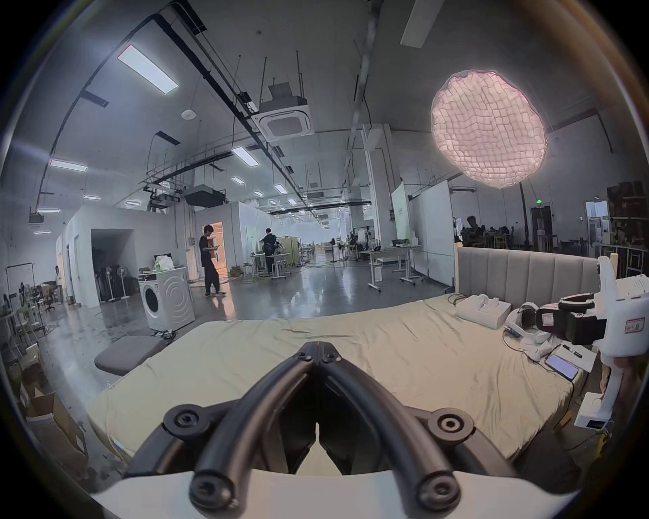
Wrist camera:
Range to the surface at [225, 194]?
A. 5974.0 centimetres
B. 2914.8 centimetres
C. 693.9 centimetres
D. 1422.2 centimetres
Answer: C. 693.9 centimetres
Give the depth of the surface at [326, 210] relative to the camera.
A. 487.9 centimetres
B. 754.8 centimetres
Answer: B. 754.8 centimetres
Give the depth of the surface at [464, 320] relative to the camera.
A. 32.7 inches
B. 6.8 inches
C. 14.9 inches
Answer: A. 32.7 inches
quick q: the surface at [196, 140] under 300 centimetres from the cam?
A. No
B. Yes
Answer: A. No
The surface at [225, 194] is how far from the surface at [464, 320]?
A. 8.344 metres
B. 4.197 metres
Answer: A. 8.344 metres
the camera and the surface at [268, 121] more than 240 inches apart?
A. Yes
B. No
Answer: B. No
